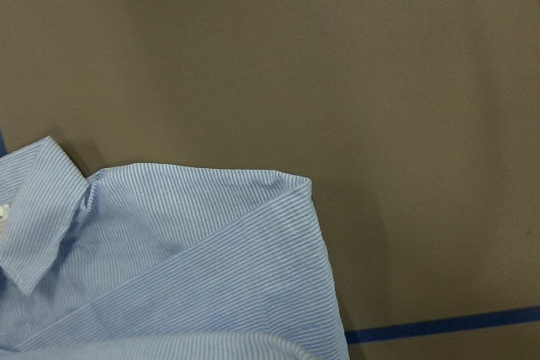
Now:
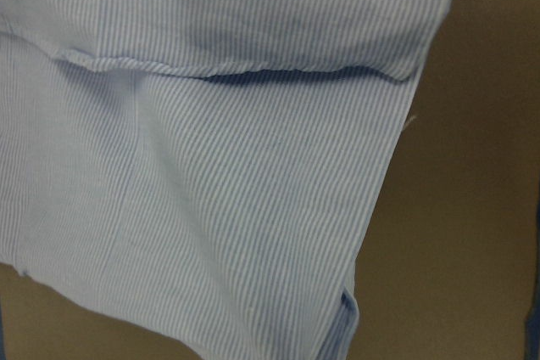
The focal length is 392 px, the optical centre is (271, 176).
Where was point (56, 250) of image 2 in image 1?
out of view
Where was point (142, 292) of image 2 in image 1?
out of view
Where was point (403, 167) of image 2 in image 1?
out of view
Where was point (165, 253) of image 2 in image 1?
out of view
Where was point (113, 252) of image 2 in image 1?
out of view
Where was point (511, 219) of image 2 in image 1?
out of view
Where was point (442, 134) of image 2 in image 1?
out of view
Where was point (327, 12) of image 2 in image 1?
out of view
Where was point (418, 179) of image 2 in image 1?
out of view
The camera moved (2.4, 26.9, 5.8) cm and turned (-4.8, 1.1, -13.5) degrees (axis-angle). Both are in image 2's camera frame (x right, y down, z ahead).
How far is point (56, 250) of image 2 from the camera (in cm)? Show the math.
In image 1: out of view, so can't triangulate
Estimated depth ≈ 25.2 cm
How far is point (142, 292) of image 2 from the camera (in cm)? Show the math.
In image 1: out of view, so can't triangulate
Estimated depth ≈ 23.3 cm
